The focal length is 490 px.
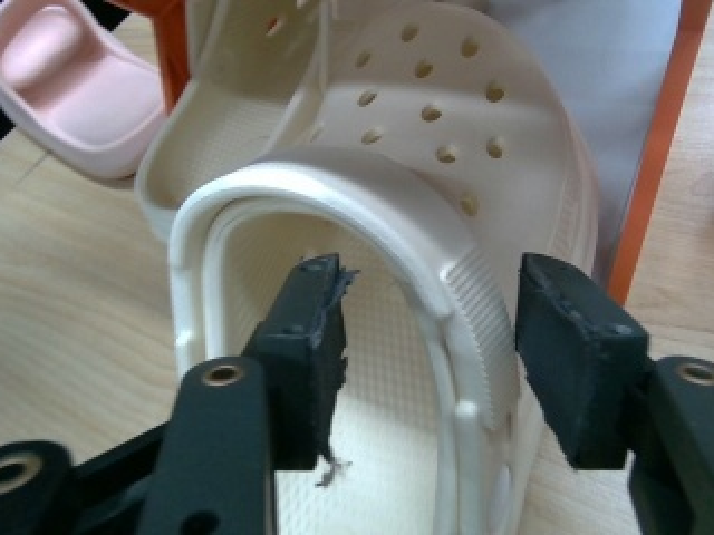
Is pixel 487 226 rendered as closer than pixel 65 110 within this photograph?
Yes

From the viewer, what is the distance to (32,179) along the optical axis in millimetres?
378

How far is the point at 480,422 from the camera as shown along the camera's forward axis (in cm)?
9.4

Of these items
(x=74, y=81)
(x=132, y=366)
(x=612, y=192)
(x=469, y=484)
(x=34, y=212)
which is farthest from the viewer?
(x=74, y=81)

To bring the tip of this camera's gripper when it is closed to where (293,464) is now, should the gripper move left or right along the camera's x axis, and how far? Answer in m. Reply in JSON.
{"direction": "left", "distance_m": 0.027}

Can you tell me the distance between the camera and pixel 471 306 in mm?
87

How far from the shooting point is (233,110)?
0.834 feet

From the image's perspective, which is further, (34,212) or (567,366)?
(34,212)

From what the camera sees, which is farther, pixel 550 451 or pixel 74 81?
pixel 74 81

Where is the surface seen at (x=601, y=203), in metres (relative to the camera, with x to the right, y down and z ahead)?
(0.103, -0.027, 0.197)

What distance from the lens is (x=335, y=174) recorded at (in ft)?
0.271

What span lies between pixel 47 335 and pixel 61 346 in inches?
0.62

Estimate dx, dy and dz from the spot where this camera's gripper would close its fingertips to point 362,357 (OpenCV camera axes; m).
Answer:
(-0.015, 0.023, 0.045)

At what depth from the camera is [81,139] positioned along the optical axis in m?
0.333

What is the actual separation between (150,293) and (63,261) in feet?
0.268

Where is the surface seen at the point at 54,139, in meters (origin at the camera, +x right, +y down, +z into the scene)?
(-0.209, -0.089, 0.350)

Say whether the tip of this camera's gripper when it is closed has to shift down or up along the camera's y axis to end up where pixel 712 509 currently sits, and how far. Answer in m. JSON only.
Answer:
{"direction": "down", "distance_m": 0.019}

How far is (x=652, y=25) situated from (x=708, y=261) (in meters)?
0.141

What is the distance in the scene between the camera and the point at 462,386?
3.48 inches

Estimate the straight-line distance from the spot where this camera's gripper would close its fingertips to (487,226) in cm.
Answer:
3.4

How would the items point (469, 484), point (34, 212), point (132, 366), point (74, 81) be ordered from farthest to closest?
point (74, 81) → point (34, 212) → point (132, 366) → point (469, 484)

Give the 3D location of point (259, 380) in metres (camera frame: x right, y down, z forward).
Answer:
(-0.013, 0.016, 0.069)

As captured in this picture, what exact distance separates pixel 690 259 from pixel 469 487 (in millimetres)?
145

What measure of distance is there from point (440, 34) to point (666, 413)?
14.9cm

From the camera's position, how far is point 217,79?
0.249m

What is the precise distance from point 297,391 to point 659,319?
0.523 feet

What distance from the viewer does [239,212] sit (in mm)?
95
